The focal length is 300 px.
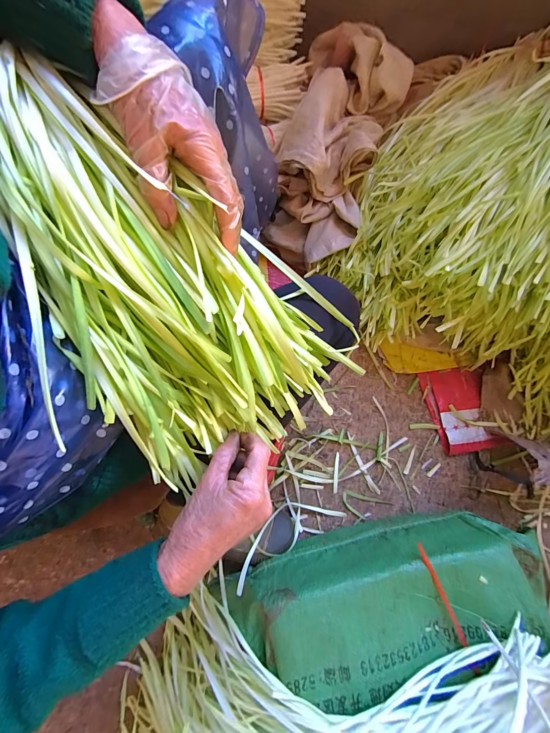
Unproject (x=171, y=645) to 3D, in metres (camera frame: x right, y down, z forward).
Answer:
(-0.158, 0.427, 0.463)

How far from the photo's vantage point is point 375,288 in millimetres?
550

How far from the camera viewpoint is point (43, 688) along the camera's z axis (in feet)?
0.67

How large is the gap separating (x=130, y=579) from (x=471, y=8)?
1.13m

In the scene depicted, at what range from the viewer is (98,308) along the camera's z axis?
0.751 ft

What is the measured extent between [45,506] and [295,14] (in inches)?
33.28

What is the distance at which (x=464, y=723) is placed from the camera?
317 mm

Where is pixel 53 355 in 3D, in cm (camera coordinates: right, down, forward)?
(-16.4, -0.8, 22.4)

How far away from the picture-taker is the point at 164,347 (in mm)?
249

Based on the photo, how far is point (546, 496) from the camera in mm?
542

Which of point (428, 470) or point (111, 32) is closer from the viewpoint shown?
point (111, 32)

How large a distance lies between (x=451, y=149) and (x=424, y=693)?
72.7cm

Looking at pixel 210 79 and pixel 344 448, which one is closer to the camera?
pixel 210 79

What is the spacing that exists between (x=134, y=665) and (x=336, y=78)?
1.03 m

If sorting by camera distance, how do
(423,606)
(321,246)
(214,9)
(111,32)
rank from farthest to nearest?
(321,246) → (423,606) → (214,9) → (111,32)

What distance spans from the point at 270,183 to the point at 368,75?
29.0cm

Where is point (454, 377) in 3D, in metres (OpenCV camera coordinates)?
(0.354, 0.021, 0.597)

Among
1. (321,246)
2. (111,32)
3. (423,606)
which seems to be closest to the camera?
(111,32)

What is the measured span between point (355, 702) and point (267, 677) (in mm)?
103

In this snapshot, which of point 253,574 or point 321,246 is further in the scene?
point 321,246

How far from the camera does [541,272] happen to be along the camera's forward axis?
42.1 cm

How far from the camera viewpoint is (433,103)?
0.55 meters

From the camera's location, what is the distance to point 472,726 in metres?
0.31
